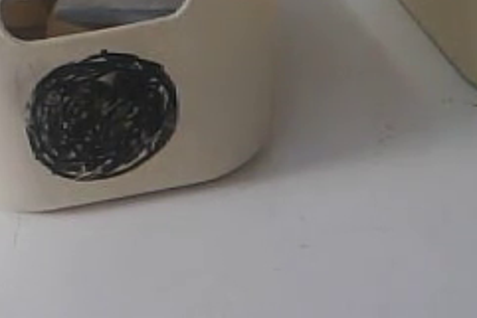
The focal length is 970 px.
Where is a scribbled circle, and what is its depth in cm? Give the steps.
Position in the image: (103, 109)
Opposite edges: (28, 116), (177, 116)
Size in pixels = 177 - 28 = 149 px
True size ≈ 6.7 cm
Depth = focal length · true size / size in pixels = 970 · 6.7 / 149 = 43.6 cm
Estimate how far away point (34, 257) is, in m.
0.449
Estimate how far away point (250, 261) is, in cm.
42.4
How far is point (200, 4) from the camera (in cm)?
40.6
